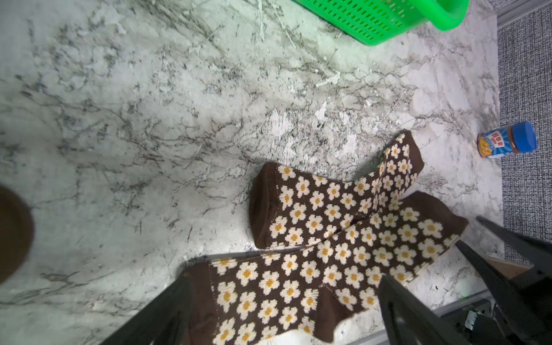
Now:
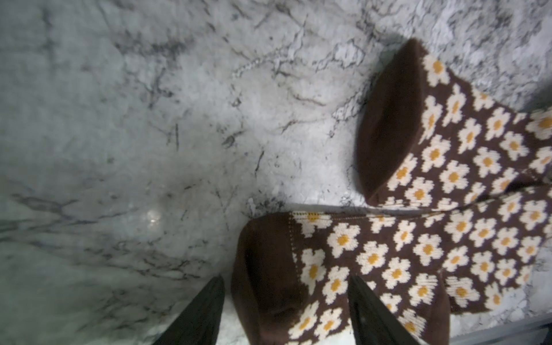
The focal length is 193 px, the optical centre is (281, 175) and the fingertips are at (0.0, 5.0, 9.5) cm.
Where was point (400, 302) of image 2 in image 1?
[297, 312]
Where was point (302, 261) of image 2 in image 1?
[217, 290]
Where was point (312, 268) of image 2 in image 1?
[225, 294]
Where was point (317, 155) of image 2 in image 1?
[225, 225]
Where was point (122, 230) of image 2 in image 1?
[102, 287]
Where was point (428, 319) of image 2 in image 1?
[316, 320]
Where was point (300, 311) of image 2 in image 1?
[218, 323]
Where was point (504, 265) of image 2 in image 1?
[371, 272]
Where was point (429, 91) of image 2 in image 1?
[283, 183]
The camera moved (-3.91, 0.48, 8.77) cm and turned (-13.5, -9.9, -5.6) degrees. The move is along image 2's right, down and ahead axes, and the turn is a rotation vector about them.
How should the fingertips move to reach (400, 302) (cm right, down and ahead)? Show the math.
Same point in image 1: (297, 312)
Lens distortion: small
Corrected for the turn = (297, 312) rotated by (13.5, 9.9, 5.6) degrees = (317, 257)
Shift in x = 317 - 400 = -83 px
Pixels from centre = 317 - 281 = 36 px
Depth = (focal length * move right - pixels from centre * move ahead) / shift = (193 * (-3.91) - 36 * 8.77) / (-83) = (-754.63 - 315.72) / (-83) = -1070.35 / (-83) = 12.9 cm
Right of the camera ≈ 7.9 cm
Down from the camera ≈ 8.0 cm
Offset = (right, down, depth) - fingertips = (7.9, 8.0, 12.9) - (0.0, 5.0, 9.5) = (7.9, 3.0, 3.4) cm
Would closing now pinch that exact spot? no
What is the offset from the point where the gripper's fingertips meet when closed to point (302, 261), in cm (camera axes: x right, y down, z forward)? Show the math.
Same point in image 1: (217, 290)
Lens distortion: small
Corrected for the turn = (217, 290) rotated by (13.5, 9.9, 5.6) degrees = (249, 228)
Shift in x = 249 - 302 = -53 px
Pixels from centre = 249 - 281 = -32 px
Depth = (focal length * move right - pixels from centre * move ahead) / shift = (193 * (-3.91) - (-32) * 8.77) / (-53) = (-754.63 - (-280.64)) / (-53) = -473.99 / (-53) = 8.9 cm
Right of the camera ≈ 0.9 cm
Down from the camera ≈ 3.7 cm
Offset = (right, down, depth) - fingertips = (0.9, 3.7, 8.9) - (0.0, 5.0, 9.5) = (0.9, -1.3, -0.6) cm
Would closing now pinch that exact spot? maybe
